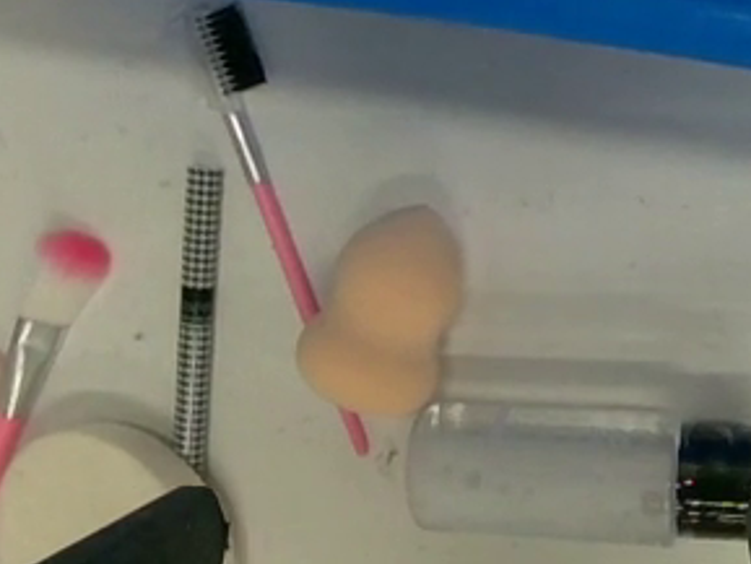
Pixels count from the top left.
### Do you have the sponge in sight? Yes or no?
yes

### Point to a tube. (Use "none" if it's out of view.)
[554, 469]

